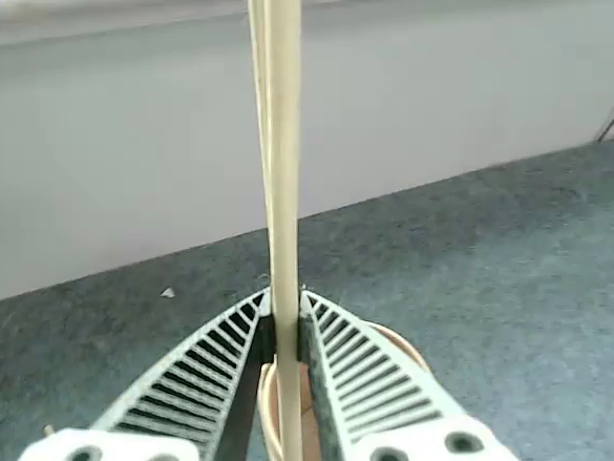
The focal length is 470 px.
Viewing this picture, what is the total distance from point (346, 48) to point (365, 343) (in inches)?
13.26

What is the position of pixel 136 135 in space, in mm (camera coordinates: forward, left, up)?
(374, 134, 74)

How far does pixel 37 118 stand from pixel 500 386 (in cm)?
41.4

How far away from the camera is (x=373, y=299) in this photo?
45.3cm

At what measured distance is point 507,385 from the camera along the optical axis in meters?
0.400

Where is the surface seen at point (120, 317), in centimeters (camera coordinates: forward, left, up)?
(42.9, 16.8, -7.8)

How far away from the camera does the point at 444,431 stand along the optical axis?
0.077 metres

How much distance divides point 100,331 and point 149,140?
0.571 ft

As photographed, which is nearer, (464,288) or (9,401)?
(9,401)

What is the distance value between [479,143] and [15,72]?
454 mm

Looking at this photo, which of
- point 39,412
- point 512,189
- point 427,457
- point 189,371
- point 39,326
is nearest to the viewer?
point 427,457

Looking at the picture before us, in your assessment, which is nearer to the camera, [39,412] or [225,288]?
[39,412]

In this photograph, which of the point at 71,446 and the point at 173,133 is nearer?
the point at 71,446

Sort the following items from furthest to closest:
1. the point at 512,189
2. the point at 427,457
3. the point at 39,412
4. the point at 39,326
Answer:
the point at 512,189 > the point at 39,326 > the point at 39,412 > the point at 427,457

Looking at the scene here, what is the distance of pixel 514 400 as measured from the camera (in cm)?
39.1

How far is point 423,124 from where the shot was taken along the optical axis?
48.9cm

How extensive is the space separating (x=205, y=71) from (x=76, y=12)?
10.1 centimetres

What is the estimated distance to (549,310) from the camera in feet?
1.485

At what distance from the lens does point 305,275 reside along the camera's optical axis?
469 mm

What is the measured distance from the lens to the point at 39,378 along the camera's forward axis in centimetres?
38.8

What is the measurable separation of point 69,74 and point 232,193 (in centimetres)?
17.5

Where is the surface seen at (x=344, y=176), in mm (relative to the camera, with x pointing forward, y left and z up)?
(499, -40, 57)

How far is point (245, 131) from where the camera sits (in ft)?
1.347
